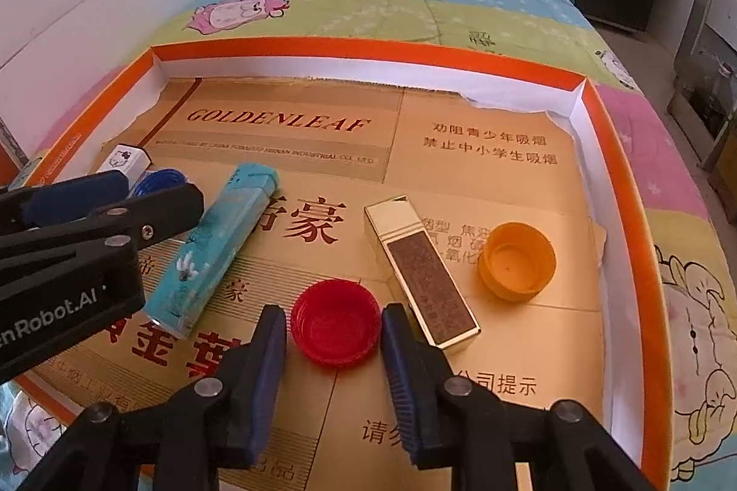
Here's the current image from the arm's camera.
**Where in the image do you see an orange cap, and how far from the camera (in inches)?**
(516, 261), 5 inches

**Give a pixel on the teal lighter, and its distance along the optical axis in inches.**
(212, 250), 6 inches

